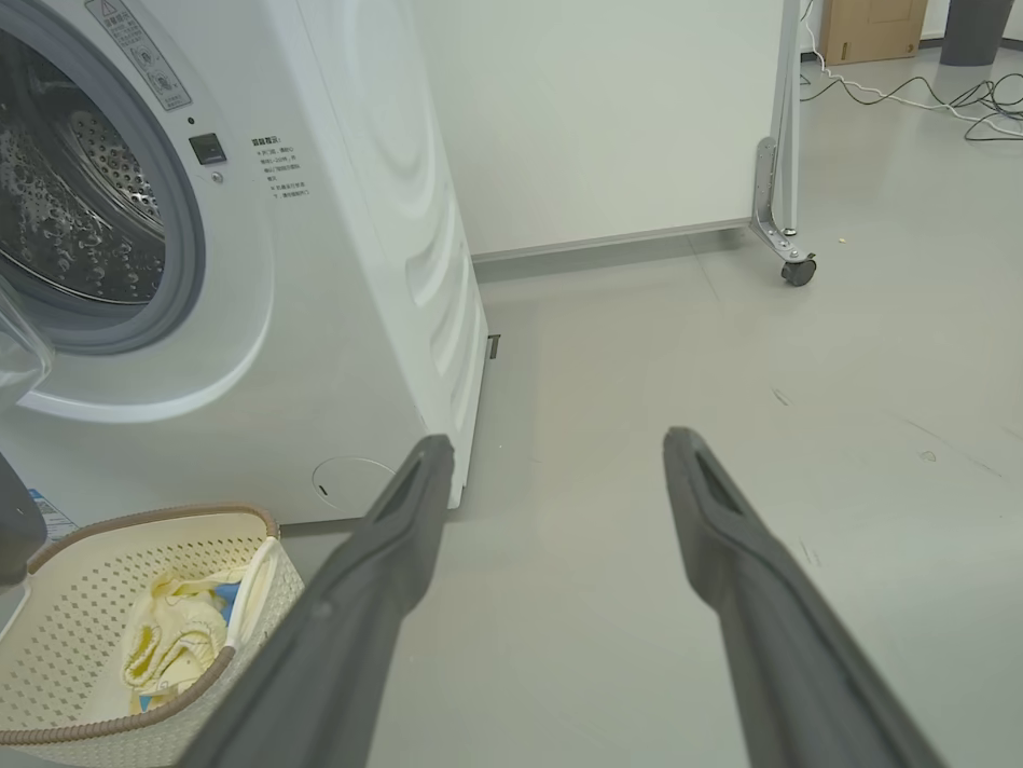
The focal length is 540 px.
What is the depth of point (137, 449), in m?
0.58
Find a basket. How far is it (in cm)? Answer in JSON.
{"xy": [41, 699], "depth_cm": 50.1}
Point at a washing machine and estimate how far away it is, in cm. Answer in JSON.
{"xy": [161, 149], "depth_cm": 40.4}
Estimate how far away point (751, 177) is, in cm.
106.0
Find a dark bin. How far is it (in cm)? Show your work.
Position in the image: (976, 30)
Edges: (947, 23), (1004, 31)
Size in pixels = √((1004 - 947)² + (31 - 23)²) = 58 px
Physical size ≈ 22.8 cm
Distance from the camera = focal length × physical size / size in pixels = 540 × 22.8 / 58 = 212.3 cm
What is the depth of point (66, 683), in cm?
53.1
